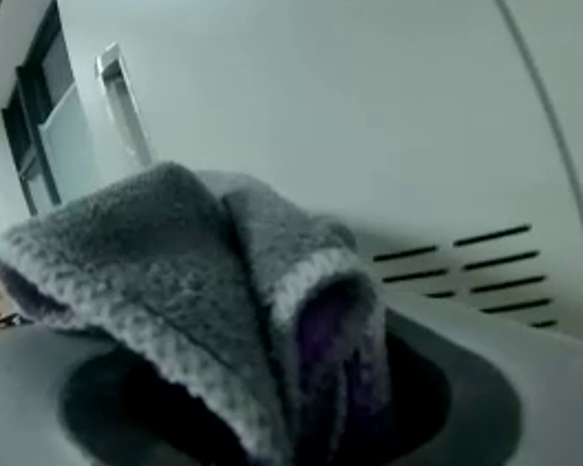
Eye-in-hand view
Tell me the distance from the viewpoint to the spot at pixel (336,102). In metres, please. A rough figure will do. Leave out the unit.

0.12

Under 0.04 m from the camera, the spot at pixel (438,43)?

No.

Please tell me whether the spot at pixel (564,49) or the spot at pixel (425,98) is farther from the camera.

spot at pixel (425,98)

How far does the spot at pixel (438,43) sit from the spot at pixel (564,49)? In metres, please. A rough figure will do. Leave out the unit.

0.04

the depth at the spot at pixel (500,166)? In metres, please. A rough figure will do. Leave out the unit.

0.10

